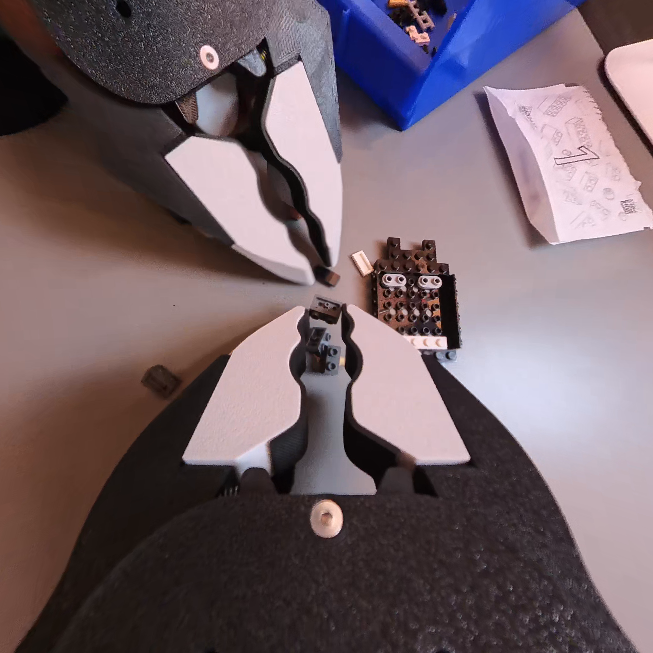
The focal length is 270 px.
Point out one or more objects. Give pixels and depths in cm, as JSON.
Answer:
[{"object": "chassis", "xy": [413, 307], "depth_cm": 17.6}, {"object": "blue parts bin", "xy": [424, 70], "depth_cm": 15.2}, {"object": "white paper bag", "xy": [572, 169], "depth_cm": 20.6}, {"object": "dark grey brick", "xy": [325, 311], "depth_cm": 14.2}]

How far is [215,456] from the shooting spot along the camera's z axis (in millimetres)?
64

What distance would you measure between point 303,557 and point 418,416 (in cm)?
4.2

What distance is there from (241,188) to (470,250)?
6.13 inches

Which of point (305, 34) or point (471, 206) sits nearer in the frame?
point (305, 34)

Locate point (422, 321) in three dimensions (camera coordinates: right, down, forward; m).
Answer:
(0.061, -0.003, 0.175)

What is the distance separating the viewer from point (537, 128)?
0.711 ft

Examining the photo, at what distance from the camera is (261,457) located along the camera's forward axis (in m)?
0.065

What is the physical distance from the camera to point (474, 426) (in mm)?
71

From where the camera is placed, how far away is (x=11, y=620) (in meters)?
0.124

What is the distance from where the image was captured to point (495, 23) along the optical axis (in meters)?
0.160

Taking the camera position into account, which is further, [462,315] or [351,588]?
[462,315]

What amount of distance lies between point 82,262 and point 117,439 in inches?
4.09

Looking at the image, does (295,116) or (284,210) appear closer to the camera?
(295,116)

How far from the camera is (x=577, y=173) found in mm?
206

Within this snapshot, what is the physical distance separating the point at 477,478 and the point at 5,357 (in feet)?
0.726

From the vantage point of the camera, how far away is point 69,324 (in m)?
0.153

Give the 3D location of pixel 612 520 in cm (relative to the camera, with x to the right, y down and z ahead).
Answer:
(17.1, 11.6, 16.4)
